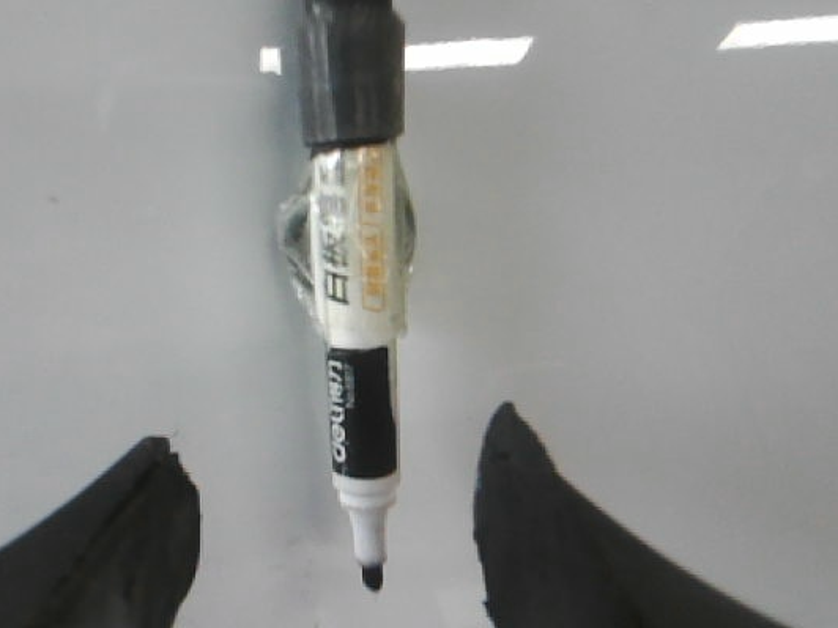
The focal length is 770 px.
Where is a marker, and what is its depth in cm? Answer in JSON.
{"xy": [353, 29], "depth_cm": 12.8}
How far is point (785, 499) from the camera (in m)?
0.206
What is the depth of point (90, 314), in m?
0.168
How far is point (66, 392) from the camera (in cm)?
17.3
